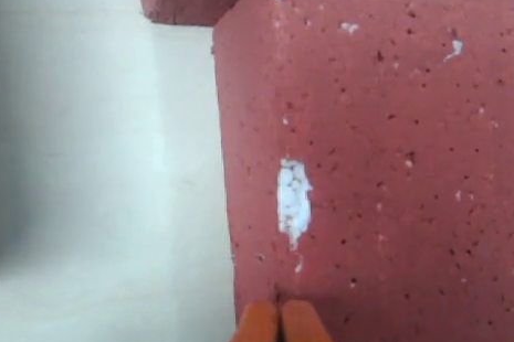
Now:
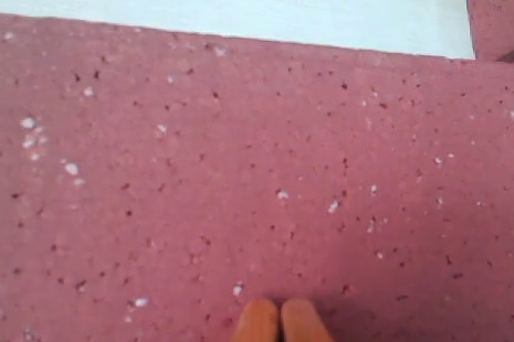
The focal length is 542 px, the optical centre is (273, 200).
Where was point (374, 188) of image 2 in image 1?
out of view
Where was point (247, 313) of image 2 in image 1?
moved
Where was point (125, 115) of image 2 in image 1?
out of view
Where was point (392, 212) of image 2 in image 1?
out of view
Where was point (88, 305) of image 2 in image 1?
out of view
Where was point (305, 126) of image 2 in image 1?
out of view
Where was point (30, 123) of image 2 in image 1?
out of view
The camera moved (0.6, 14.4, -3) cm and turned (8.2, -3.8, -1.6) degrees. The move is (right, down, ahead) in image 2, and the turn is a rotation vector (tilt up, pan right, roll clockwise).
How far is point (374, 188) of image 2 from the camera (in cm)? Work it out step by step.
Match in image 1: out of view, so can't triangulate
Estimated depth ≈ 13.3 cm
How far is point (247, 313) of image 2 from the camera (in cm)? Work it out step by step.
Match in image 1: it moved, so can't triangulate
Estimated depth ≈ 10.9 cm
